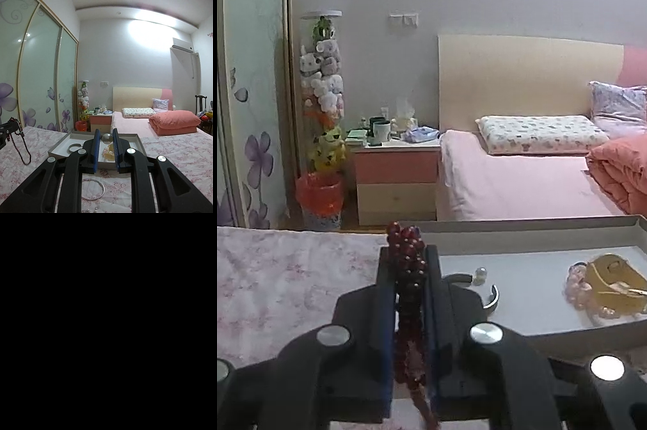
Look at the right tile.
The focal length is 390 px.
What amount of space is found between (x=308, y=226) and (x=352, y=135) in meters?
0.548

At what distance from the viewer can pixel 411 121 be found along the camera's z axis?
2143mm

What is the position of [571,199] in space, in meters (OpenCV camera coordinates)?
(0.517, -0.048, 1.401)

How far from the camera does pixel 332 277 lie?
41.6 centimetres

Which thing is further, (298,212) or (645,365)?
(298,212)

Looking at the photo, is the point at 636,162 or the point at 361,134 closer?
the point at 636,162

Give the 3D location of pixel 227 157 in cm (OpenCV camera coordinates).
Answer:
(-83.6, -21.7, 144.6)

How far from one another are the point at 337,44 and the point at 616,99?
1.655 m

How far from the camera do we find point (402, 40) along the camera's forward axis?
6.865 feet

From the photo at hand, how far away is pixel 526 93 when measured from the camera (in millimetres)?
2167

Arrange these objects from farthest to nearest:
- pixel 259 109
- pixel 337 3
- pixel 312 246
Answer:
pixel 337 3 > pixel 259 109 > pixel 312 246

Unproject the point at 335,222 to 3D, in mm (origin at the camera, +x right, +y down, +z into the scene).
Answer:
(-511, 44, 2058)

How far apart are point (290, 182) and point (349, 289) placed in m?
1.961

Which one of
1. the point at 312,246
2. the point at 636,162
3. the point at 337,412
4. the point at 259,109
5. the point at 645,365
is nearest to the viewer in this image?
the point at 337,412

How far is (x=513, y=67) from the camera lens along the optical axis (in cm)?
211.6

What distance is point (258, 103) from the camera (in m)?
1.703

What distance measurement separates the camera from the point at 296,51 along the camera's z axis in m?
2.053

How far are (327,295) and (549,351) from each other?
0.221 meters

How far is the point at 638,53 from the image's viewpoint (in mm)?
2095

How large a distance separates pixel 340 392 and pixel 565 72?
2375mm

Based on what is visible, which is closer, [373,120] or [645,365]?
[645,365]

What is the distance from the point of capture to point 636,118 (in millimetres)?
2112

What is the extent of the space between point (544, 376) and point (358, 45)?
229.8cm
